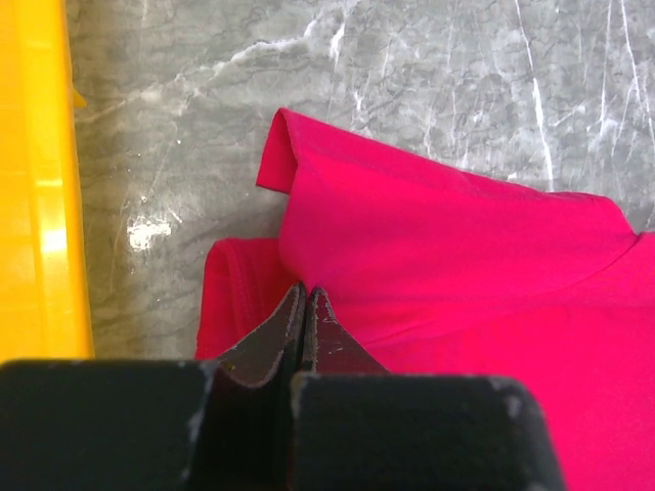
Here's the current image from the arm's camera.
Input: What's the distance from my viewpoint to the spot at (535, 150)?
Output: About 26.3 centimetres
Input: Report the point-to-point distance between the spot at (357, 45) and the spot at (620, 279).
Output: About 22.9 centimetres
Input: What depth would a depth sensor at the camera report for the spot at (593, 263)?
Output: About 25.6 centimetres
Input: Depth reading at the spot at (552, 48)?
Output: About 26.7 centimetres
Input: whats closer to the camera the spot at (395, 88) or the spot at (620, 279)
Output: The spot at (395, 88)
